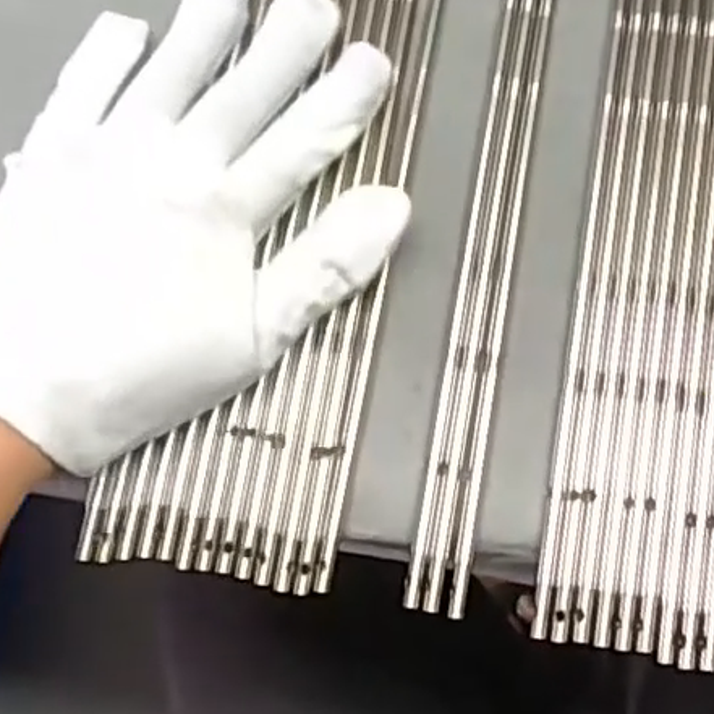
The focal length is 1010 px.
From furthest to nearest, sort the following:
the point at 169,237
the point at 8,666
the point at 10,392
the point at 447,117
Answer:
the point at 8,666 → the point at 447,117 → the point at 169,237 → the point at 10,392

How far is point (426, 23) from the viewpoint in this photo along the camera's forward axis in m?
0.341

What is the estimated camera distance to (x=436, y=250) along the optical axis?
320 mm

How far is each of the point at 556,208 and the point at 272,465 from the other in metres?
0.119

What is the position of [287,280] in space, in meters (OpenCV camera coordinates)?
(-0.020, -0.022, 0.297)

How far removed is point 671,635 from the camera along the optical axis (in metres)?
0.279

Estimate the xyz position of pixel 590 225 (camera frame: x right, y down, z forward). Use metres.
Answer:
(0.073, -0.041, 0.315)

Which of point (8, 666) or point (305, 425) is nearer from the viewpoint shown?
point (305, 425)

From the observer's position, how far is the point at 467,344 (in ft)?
1.015

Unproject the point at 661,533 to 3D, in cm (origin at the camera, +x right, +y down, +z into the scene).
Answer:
(8.9, 5.1, 28.7)

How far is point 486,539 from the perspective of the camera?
0.299 metres

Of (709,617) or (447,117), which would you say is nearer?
(709,617)

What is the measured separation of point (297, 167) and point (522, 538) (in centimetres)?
13.0

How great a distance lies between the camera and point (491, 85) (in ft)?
1.087

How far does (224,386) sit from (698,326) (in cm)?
14.3

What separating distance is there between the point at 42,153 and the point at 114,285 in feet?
0.186

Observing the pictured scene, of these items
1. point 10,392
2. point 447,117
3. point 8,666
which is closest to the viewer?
point 10,392

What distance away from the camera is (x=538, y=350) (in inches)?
12.13

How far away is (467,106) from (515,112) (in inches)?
0.62

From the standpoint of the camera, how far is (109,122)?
319 millimetres

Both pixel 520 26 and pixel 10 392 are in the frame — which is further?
pixel 520 26

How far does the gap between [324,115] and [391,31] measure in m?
0.044

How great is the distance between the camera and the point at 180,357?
0.949 feet
